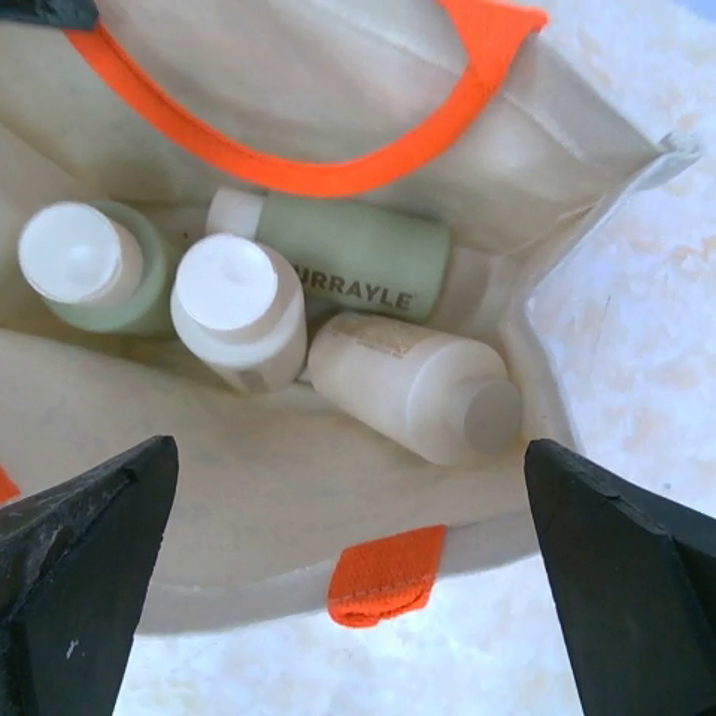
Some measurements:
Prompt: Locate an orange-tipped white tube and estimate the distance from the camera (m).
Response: not in the image

